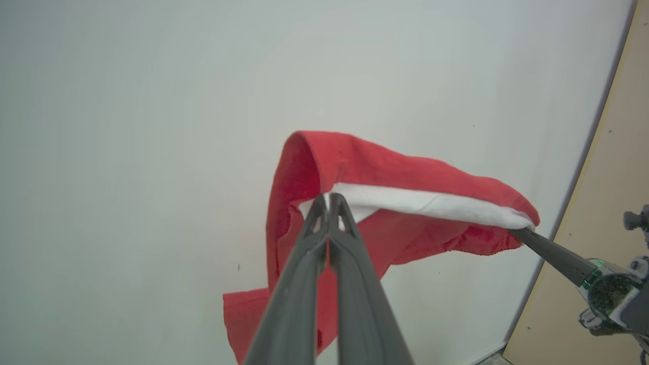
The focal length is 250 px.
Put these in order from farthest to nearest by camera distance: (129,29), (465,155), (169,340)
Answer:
(465,155), (169,340), (129,29)

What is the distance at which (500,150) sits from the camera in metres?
0.59

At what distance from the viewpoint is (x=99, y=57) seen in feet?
0.76

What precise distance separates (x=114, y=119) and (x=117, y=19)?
9.7cm

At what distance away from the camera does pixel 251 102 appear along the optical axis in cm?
30.8

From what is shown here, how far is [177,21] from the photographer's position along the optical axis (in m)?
0.25

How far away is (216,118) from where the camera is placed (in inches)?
11.57

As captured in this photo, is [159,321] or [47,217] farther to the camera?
[159,321]

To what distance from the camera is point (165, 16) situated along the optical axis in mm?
248

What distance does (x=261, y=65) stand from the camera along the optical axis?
30.3cm

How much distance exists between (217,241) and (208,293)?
0.08m

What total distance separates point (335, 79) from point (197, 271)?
321 millimetres

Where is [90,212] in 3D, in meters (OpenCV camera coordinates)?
(-0.247, 0.039, 0.260)

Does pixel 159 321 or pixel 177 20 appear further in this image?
pixel 159 321

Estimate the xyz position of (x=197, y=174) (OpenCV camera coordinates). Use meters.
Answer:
(-0.149, -0.002, 0.300)

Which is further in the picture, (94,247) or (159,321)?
(159,321)

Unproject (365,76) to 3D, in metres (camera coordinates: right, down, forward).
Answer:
(0.066, -0.149, 0.375)

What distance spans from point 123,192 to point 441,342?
81.4 cm

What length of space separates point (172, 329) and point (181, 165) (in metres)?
0.23

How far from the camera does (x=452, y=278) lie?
24.09 inches

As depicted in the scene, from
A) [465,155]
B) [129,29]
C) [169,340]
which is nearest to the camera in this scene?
[129,29]

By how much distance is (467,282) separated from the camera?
651mm

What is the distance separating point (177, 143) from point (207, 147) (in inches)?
1.24
